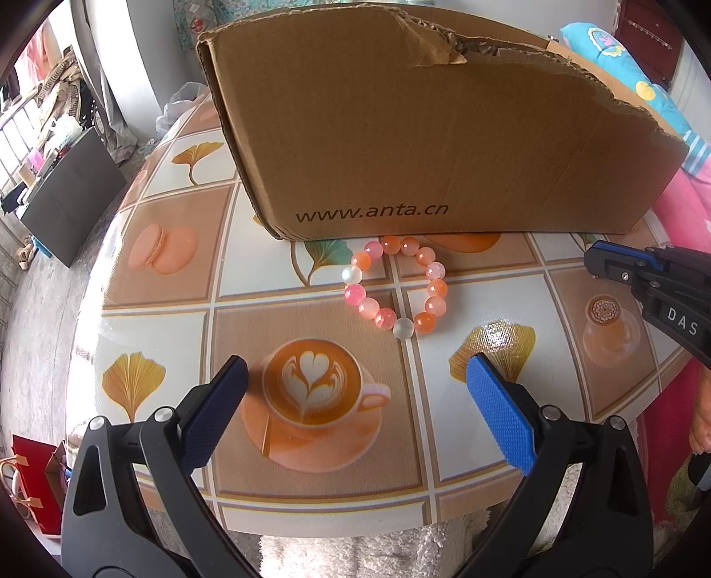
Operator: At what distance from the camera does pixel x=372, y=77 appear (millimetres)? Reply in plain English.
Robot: The camera sees pixel x=372, y=77 at a depth of 69 millimetres.
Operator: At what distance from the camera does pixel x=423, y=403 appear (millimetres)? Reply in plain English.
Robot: The camera sees pixel x=423, y=403 at a depth of 106 millimetres.
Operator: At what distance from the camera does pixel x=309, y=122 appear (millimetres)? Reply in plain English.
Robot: The camera sees pixel x=309, y=122 at a depth of 84 millimetres.
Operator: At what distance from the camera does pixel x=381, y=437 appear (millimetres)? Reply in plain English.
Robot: The camera sees pixel x=381, y=437 at a depth of 99 millimetres.
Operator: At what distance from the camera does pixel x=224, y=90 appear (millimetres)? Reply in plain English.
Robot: The camera sees pixel x=224, y=90 at a depth of 66 millimetres.
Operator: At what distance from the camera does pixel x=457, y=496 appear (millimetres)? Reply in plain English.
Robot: The camera sees pixel x=457, y=496 at a depth of 84 millimetres.
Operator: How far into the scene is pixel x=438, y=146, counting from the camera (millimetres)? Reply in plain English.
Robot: Pixel x=438, y=146 appears at a camera distance of 95 millimetres.
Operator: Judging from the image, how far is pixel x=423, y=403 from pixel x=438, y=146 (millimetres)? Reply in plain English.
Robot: Measured point to point, pixel x=423, y=403 and pixel x=438, y=146 are 106 millimetres apart.
